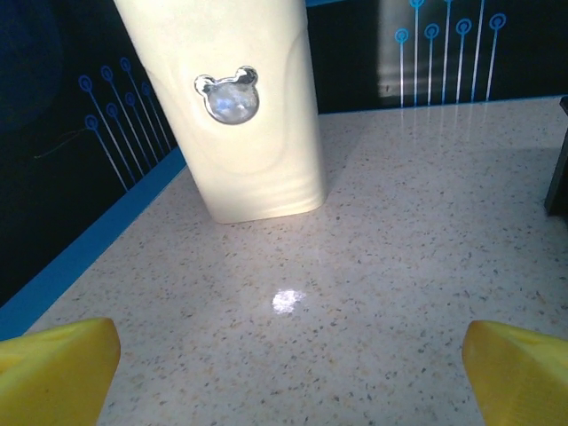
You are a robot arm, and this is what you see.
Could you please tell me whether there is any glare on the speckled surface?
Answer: Yes, a small bright spot
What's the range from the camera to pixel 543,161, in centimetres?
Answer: Its depth is about 31.5 centimeters.
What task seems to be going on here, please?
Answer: Possibly a gripper approaching an object
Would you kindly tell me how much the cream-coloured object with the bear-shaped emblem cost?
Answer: I'm afraid the photo can't show what it cost.
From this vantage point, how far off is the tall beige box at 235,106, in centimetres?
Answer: About 26.4 centimeters from the camera.
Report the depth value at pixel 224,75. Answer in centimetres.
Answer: Roughly 25.0 centimeters.
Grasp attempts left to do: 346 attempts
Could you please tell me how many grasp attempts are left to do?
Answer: 346 attempts
